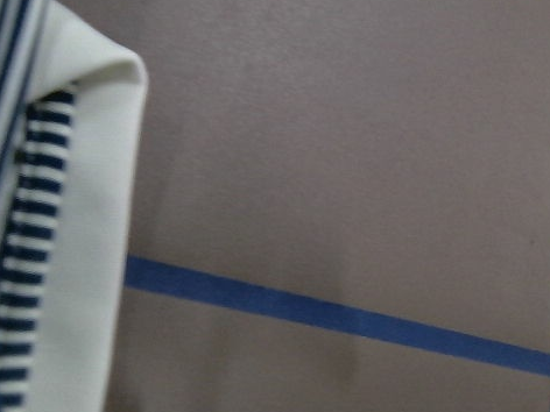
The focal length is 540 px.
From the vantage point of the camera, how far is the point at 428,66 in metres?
0.22

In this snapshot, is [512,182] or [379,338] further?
[512,182]

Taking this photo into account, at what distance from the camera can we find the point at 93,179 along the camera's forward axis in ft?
0.52

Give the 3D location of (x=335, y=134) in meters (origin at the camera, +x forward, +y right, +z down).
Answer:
(0.204, 0.023, -0.027)

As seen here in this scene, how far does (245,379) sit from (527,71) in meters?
0.19

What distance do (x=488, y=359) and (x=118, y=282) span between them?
15.6cm

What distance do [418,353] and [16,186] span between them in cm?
15.4

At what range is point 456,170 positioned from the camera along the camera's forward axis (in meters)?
0.23

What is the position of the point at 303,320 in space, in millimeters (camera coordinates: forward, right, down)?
(192, 10, 41)

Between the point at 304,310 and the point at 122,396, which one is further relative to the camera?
the point at 304,310

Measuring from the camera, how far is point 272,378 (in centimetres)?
18.6

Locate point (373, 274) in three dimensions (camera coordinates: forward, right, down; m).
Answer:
(0.205, 0.038, 0.026)

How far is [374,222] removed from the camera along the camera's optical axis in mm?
207

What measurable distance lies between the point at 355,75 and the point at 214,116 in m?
0.06

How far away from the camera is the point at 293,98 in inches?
7.82

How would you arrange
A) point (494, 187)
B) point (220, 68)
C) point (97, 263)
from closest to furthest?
point (97, 263), point (220, 68), point (494, 187)

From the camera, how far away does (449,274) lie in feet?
0.72

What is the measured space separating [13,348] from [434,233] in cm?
15.5

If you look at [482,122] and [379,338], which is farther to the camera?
[482,122]

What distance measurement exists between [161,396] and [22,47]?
0.11 m

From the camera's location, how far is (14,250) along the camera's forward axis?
0.495 feet

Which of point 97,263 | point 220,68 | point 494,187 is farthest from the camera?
point 494,187

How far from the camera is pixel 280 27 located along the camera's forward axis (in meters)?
0.20
